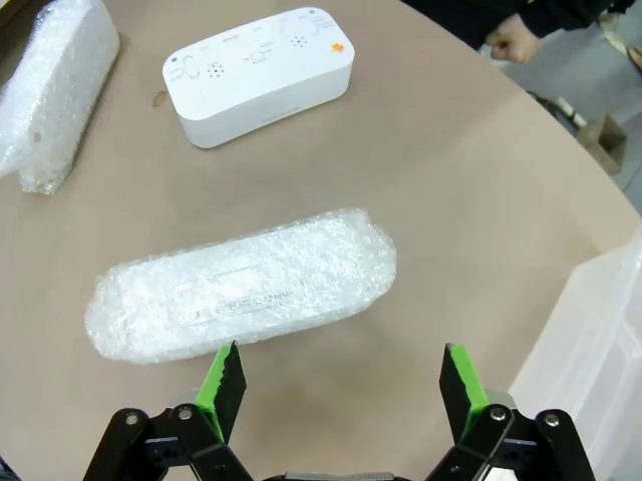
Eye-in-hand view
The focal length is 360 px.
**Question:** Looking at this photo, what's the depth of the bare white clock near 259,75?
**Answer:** Approx. 0.228 m

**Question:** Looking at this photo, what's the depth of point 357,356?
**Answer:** Approx. 0.250 m

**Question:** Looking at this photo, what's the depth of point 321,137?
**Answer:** Approx. 0.275 m

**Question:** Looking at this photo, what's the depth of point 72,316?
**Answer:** Approx. 0.231 m

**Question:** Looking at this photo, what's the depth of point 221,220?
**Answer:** Approx. 0.256 m

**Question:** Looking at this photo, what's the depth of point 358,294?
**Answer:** Approx. 0.184 m

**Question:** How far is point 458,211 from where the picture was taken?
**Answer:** Approx. 0.276 m

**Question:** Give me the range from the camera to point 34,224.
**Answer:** Approx. 0.239 m

